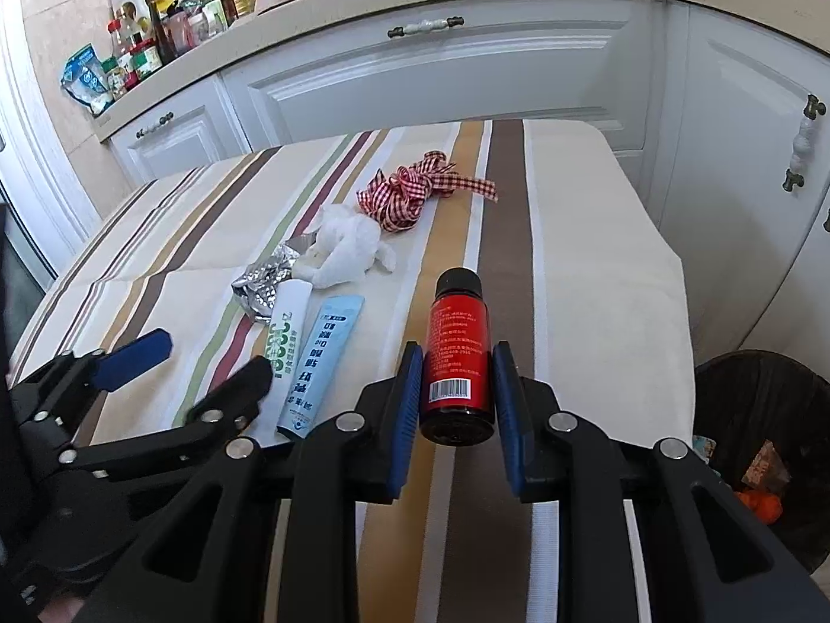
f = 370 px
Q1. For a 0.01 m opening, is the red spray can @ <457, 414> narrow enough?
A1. no

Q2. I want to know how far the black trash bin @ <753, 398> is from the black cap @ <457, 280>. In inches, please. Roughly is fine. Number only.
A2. 16

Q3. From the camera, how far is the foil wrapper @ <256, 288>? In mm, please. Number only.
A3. 182

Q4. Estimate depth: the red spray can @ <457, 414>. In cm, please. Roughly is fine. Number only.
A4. 10

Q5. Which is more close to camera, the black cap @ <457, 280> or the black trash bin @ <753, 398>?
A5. black cap

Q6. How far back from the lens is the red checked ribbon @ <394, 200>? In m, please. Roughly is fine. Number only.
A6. 0.22

